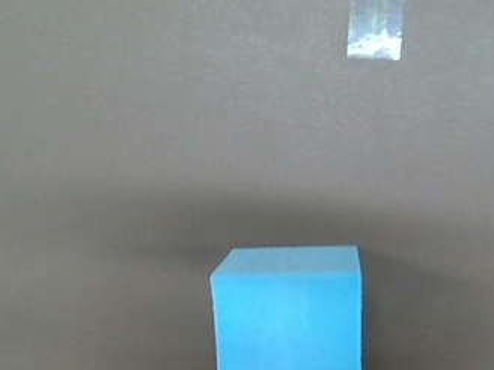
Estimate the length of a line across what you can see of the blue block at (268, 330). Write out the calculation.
Real size ≈ 5.3 cm
Opposite edges: (215, 331), (362, 329)
Size in pixels = √((362 - 215)² + (331 - 329)²) = 147 px
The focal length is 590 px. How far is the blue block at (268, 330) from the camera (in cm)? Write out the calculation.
Distance = focal length · real size / size in pixels = 590 · 5.3 / 147 = 21.3 cm
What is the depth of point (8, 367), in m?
0.295
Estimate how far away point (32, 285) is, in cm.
28.3
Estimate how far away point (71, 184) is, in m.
0.270
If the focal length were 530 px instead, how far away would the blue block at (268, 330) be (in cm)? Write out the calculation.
Distance = focal length · real size / size in pixels = 530 · 5.3 / 147 = 19.1 cm
